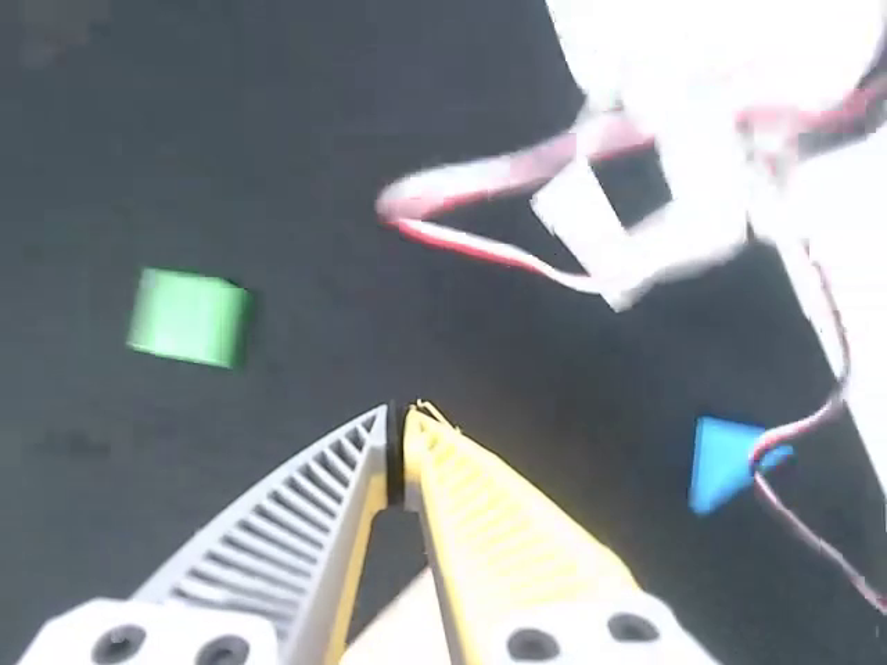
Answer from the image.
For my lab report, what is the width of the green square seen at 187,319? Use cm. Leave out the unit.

5.1

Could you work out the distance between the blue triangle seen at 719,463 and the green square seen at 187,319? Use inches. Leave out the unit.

8.8

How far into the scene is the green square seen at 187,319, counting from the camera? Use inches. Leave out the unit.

10.6

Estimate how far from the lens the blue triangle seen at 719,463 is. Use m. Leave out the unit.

0.247

